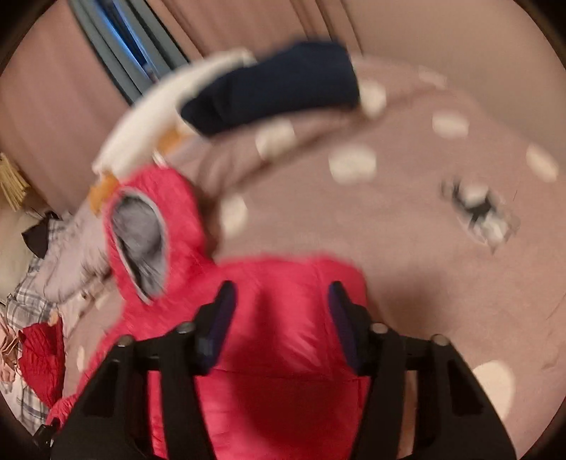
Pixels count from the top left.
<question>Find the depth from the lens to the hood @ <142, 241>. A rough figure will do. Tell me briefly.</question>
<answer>It's roughly 27 cm from the lens.</answer>
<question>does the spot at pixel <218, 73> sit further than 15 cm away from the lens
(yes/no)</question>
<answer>Yes.</answer>
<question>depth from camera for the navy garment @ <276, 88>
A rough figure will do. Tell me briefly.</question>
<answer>That's 28 cm.</answer>
